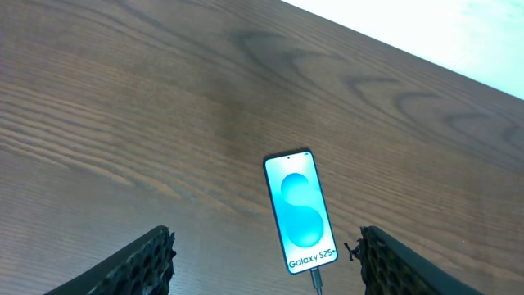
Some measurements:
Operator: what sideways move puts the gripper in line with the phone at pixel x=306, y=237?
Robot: For the phone: 0.057 meters to the right.
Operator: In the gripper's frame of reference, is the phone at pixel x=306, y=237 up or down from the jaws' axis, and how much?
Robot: The gripper should go 0.194 meters down.
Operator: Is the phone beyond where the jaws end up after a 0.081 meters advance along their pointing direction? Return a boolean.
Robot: True
